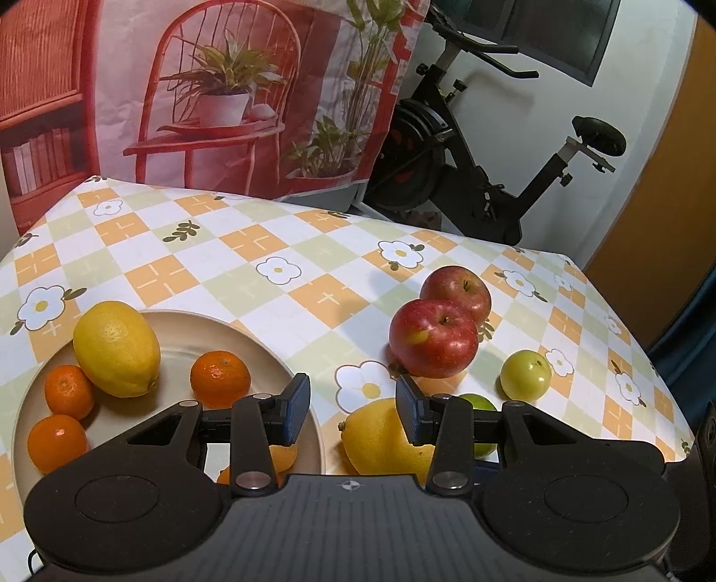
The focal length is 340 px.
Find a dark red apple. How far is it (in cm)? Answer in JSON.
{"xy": [433, 334], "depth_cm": 22.6}
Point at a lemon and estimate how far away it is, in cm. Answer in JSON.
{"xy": [115, 344], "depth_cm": 15.2}
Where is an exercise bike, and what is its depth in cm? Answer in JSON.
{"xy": [411, 174], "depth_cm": 128.7}
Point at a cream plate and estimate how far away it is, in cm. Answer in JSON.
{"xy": [185, 336], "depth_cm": 21.2}
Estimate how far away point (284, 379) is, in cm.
20.2
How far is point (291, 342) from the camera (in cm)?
25.5
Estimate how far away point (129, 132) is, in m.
0.508
